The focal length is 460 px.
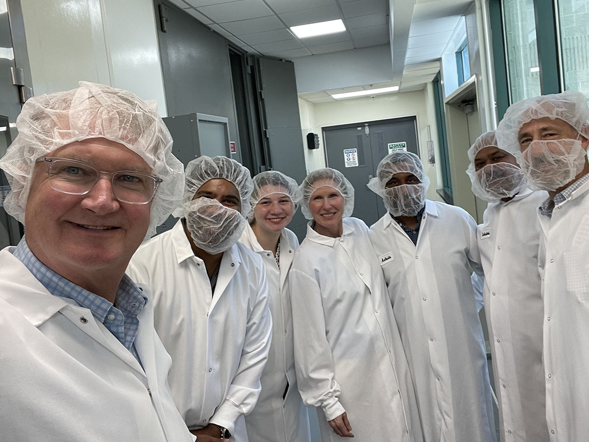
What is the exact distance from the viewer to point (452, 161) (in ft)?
16.4

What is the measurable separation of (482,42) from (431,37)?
1.05 meters

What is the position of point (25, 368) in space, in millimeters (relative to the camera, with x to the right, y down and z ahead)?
(-427, 234, 730)

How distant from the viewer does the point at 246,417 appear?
2.05 m

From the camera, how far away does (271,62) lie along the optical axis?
20.2 ft

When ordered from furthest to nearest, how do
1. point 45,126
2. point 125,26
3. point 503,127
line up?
1. point 125,26
2. point 503,127
3. point 45,126

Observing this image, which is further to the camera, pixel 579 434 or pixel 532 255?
pixel 532 255

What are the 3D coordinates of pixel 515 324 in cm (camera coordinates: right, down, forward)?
(94, 44, 194)

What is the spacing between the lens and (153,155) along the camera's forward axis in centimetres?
104

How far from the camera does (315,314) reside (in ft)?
6.71

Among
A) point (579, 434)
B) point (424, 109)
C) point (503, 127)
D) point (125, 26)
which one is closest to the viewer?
point (579, 434)

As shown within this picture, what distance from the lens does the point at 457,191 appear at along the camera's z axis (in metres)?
5.04

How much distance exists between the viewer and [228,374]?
1642mm

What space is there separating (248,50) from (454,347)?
4.65 m

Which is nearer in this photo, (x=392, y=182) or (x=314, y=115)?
(x=392, y=182)

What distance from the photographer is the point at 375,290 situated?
83.2 inches

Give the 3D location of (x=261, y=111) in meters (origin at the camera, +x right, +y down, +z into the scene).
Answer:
(-0.42, -1.40, 5.87)

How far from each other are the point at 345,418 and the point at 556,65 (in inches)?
87.3

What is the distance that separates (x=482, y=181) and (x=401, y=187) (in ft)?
1.27

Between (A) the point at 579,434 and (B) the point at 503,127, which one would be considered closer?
(A) the point at 579,434

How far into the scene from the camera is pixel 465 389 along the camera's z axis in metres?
2.14

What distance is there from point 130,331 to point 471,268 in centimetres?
211

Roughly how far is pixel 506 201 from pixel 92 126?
180 centimetres
